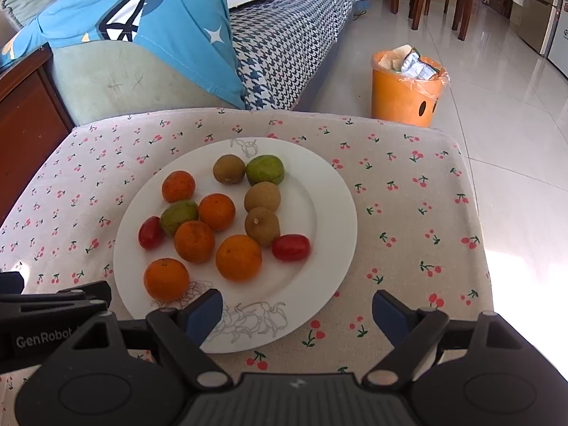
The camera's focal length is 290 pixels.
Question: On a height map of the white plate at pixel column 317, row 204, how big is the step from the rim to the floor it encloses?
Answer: approx. 12 mm

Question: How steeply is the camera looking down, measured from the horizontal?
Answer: approx. 53°

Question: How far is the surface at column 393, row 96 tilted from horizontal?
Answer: approx. 85°

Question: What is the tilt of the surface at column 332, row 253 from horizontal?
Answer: approx. 14°

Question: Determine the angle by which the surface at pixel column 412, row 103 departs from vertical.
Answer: approx. 4°

